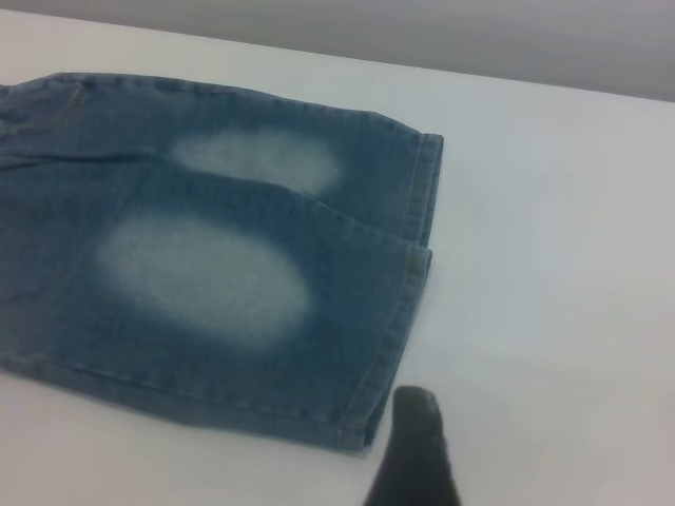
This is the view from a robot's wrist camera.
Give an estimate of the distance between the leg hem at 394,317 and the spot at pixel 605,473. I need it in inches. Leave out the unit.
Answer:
7.4
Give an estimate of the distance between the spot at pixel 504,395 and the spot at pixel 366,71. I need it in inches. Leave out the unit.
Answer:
17.1
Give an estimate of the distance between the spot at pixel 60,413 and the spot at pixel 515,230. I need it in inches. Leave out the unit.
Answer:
16.4
